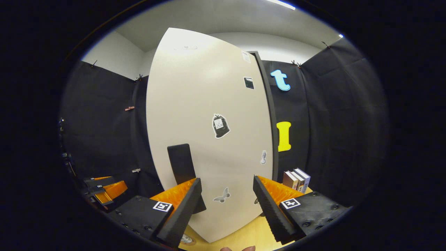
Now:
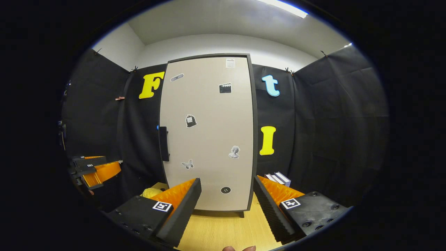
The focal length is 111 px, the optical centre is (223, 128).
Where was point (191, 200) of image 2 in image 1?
on the gripper
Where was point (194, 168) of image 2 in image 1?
hidden
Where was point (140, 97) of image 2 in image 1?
hidden
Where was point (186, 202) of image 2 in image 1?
on the gripper
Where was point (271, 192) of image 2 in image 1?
on the gripper
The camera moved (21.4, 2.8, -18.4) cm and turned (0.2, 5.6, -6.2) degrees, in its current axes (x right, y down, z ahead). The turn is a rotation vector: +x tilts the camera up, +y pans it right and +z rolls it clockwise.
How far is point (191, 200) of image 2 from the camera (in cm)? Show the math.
In image 1: it moves with the camera, so can't triangulate
Estimated depth ≈ 9.7 cm
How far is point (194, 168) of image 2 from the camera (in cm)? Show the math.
In image 1: hidden, so can't triangulate
Estimated depth ≈ 39.6 cm
